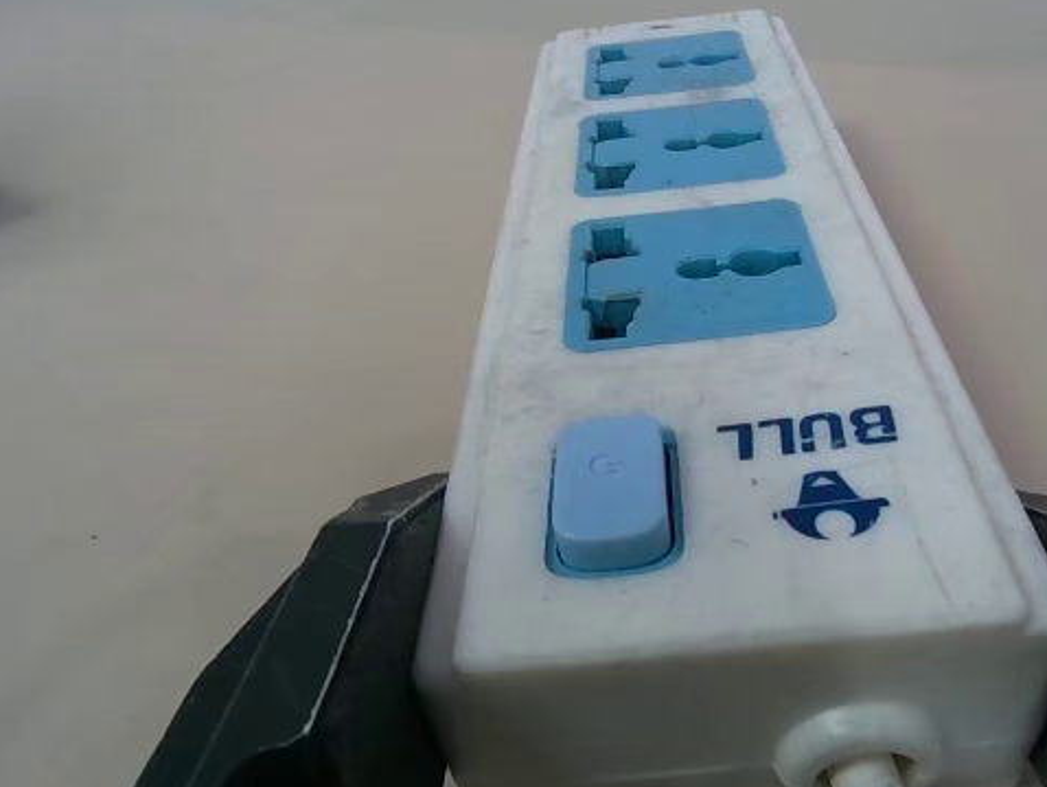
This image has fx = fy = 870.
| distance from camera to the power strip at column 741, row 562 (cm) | 7.5 |
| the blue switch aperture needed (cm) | 1.0 |
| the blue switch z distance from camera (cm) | 7.7 |
